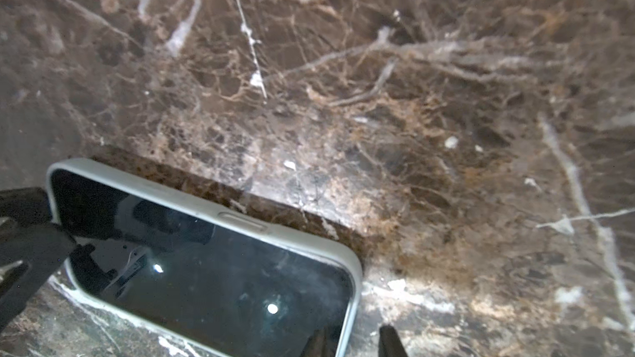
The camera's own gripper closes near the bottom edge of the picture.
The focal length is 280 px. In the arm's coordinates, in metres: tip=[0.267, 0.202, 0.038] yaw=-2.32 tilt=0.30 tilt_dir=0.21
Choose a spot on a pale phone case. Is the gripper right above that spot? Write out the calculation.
Pale phone case: pixel (230, 217)
Going straight down, the gripper lands at: (363, 300)
Gap right in the picture ≈ -0.057 m
Gap up in the picture ≈ 0.029 m
Picture right, in the arm's axes = (cos(yaw), sin(yaw)) = (cos(-2.32), sin(-2.32)) = (-0.681, -0.732)
Picture up, in the arm's axes = (-sin(yaw), cos(yaw)) = (0.732, -0.681)
Move = gap right · picture right + gap up · picture up = -0.057 · (-0.681, -0.732) + 0.029 · (0.732, -0.681) = (0.060, 0.022) m
Goal = tip + move = (0.267, 0.202) + (0.060, 0.022) = (0.327, 0.224) m
Length of the move = √(0.060² + 0.022²) = 0.064 m
Lined up (within 0.02 m)? 0.064 ≥ 0.02, so no
